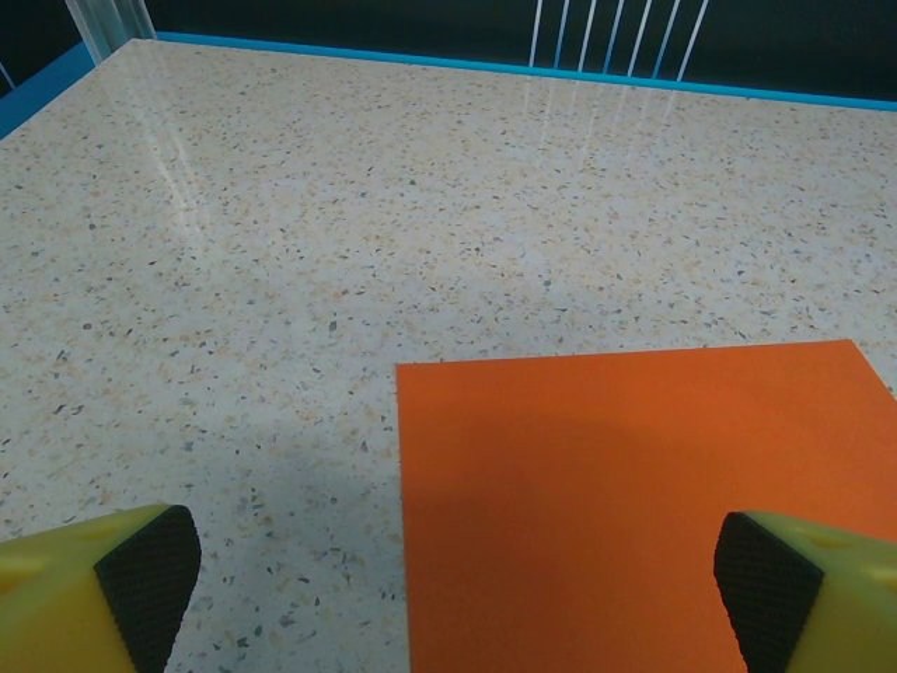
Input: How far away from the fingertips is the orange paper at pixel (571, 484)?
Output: About 0.098 m
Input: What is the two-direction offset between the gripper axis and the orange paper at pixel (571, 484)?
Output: Right: 0.038 m, down: 0.054 m
